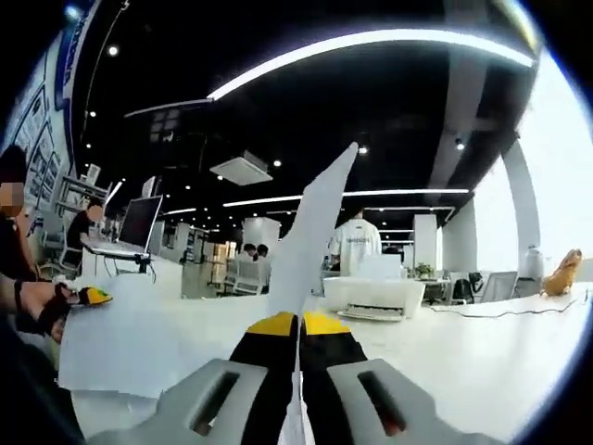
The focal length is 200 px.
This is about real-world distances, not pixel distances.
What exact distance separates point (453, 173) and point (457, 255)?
2436mm

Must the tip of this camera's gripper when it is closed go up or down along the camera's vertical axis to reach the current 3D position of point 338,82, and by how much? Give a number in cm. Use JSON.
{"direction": "up", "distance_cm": 172.2}

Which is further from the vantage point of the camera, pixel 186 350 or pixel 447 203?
pixel 447 203

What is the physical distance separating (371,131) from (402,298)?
102.67 inches

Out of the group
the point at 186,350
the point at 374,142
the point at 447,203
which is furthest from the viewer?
the point at 447,203

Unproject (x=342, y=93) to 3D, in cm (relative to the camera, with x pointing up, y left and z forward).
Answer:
(162.0, -55.7, 195.5)

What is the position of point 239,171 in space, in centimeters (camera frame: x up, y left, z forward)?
(99.5, 105.7, 339.3)

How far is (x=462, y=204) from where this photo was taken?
3.823m

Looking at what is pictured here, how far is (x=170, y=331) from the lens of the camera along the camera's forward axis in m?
0.318

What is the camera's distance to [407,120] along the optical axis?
2.108m

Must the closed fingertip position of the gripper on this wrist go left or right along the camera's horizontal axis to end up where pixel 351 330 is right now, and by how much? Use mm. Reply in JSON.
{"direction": "right", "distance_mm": 155}

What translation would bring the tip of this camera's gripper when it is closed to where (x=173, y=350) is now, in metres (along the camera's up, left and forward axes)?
(-0.173, 0.235, 0.118)

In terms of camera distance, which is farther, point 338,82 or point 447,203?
point 447,203

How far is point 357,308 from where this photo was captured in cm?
73.5

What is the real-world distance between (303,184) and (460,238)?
172.90 inches

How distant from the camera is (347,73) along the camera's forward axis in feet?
5.426

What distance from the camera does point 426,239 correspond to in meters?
4.714

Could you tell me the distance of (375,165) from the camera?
3353 mm

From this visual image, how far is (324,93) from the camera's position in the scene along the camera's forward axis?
6.552ft

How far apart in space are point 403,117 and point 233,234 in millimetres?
4717

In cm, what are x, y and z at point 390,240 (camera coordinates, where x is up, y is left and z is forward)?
(-45.5, -275.6, 528.6)

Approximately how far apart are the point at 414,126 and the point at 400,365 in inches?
116.18

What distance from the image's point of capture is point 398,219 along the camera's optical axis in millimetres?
5340

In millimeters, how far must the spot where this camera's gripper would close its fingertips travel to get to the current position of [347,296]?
701

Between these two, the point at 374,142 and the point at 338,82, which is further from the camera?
the point at 374,142

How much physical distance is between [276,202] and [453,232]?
5.254 metres

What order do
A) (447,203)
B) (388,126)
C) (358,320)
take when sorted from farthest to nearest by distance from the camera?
(447,203) > (388,126) > (358,320)
